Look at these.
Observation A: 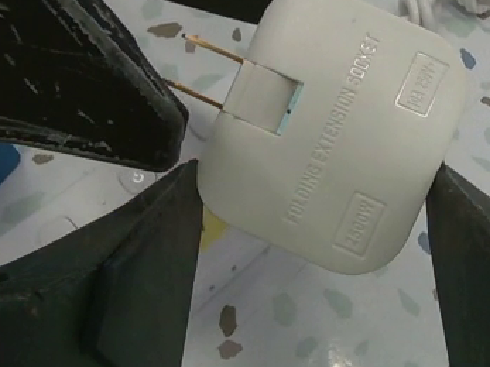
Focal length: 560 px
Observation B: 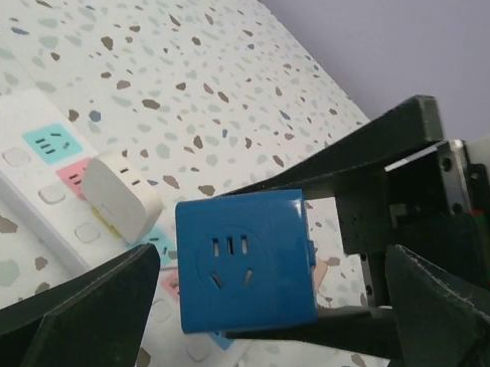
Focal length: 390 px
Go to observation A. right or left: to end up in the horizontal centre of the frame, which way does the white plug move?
Left

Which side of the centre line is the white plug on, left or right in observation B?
Left

